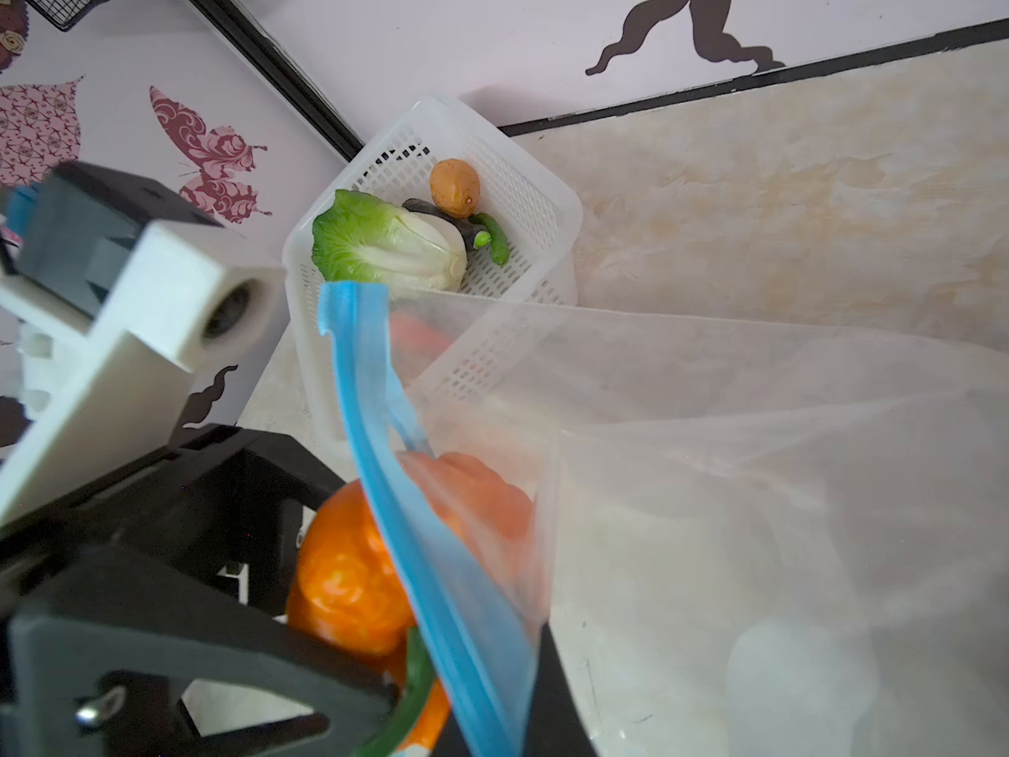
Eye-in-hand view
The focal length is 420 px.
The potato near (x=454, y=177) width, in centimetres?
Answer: 5.6 centimetres
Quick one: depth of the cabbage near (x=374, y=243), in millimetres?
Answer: 422 millimetres
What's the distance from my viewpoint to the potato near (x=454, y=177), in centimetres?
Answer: 46.2 centimetres
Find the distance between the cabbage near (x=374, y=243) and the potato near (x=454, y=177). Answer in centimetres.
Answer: 11.4 centimetres
